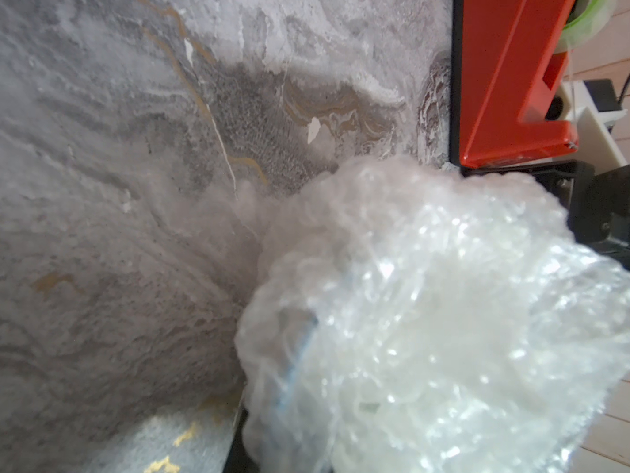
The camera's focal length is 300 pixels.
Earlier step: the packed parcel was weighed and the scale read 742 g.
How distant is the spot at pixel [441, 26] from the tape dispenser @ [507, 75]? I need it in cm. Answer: I get 5.7 cm.
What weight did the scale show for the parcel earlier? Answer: 742 g
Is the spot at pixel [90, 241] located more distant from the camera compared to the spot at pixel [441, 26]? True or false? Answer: false
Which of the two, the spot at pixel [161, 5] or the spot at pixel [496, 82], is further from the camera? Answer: The spot at pixel [496, 82], I'd say.
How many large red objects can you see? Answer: One
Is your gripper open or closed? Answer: Can't tell; the jaws aren't clearly visible
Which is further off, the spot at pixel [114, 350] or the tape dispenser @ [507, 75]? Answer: That's the tape dispenser @ [507, 75].
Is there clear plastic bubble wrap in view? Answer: Yes
